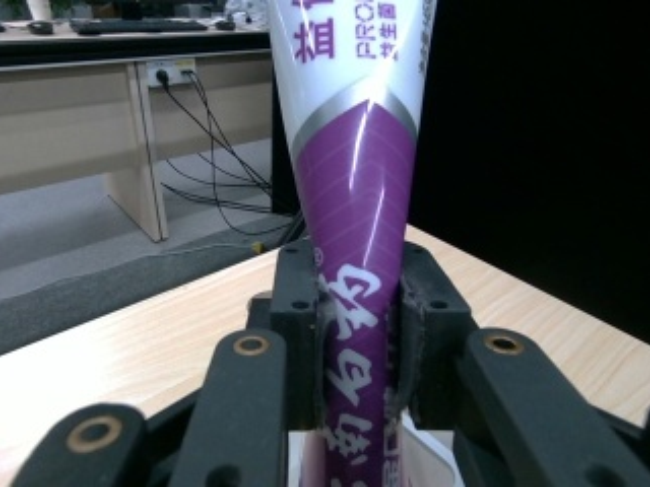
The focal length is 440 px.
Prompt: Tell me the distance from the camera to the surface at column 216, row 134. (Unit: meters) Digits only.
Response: 1.577

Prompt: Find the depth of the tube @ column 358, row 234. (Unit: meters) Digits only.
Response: 0.079

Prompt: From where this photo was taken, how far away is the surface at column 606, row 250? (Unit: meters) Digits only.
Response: 0.816

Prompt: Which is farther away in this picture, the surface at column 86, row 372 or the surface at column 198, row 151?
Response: surface at column 198, row 151

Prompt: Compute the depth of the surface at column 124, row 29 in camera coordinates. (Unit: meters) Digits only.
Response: 1.226

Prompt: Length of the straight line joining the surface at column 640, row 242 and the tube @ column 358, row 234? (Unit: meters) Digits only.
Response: 0.876

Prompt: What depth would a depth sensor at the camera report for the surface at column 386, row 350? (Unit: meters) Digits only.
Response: 0.082

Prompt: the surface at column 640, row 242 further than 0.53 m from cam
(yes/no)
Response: Yes.

